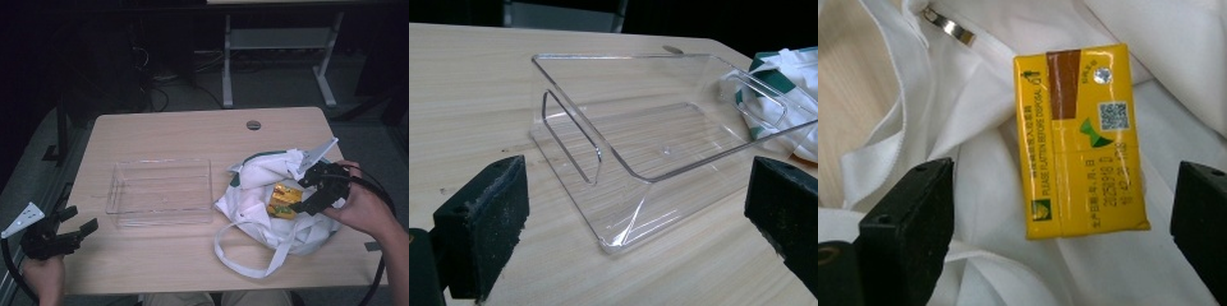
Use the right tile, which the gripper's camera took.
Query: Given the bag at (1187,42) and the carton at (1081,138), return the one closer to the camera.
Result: The carton
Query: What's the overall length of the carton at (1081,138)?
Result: 62 mm
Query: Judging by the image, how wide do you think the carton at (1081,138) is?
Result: 38 mm
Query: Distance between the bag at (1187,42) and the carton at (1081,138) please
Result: 131 mm
